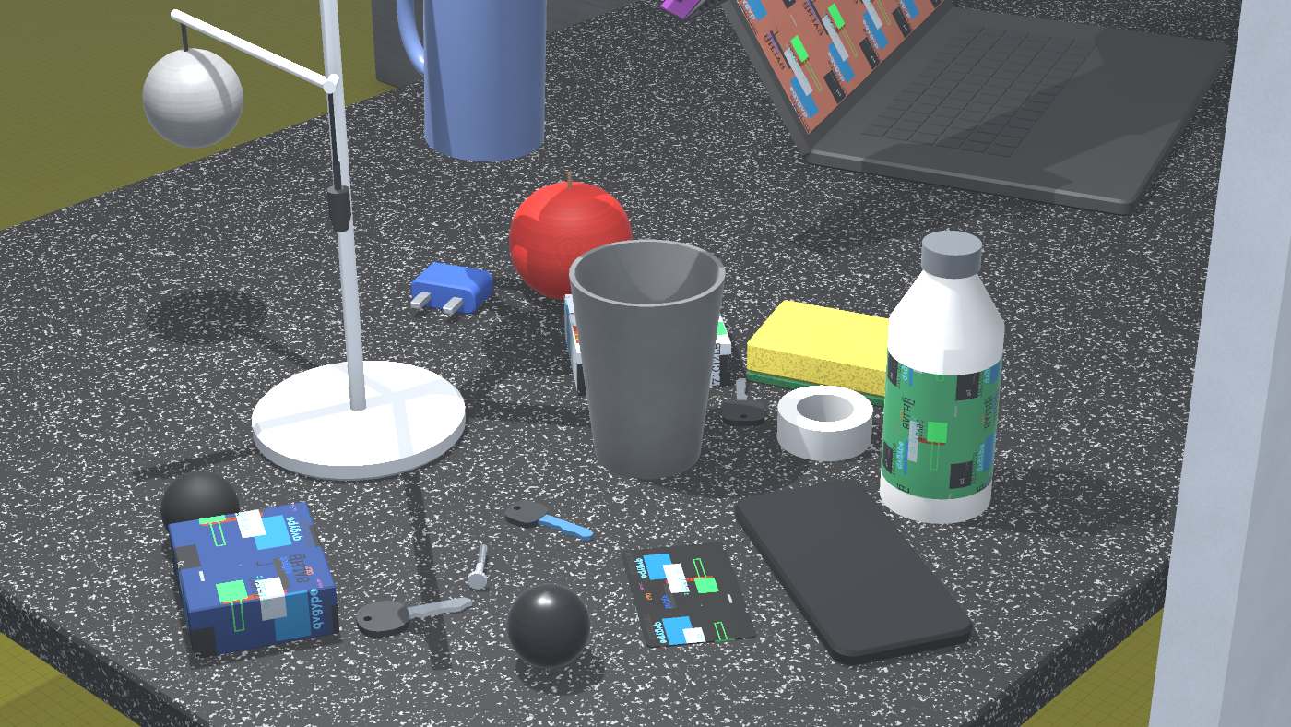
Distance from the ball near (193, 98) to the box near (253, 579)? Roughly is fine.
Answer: 314 millimetres
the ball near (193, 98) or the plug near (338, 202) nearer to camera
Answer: The plug
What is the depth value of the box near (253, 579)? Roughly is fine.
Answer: 1049 millimetres
